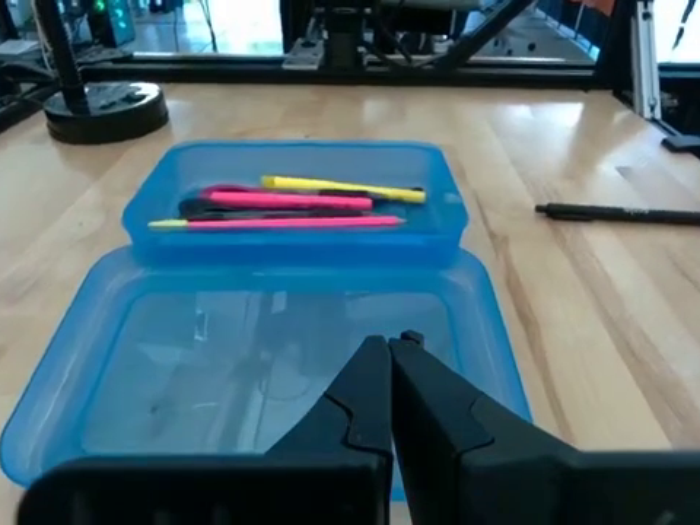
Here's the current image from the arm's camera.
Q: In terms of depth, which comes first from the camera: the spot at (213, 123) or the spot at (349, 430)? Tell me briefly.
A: The nearer one is the spot at (349, 430).
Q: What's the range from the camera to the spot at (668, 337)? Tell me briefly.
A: The spot at (668, 337) sits about 265 mm away.
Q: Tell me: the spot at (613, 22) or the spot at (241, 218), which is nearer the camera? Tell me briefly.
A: The spot at (241, 218) is the nearer one.
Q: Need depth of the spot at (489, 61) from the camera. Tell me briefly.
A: Estimated at 682 mm.
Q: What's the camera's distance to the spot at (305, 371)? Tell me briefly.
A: 242 mm.
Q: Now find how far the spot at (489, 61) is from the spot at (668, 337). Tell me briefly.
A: 531 mm or so.
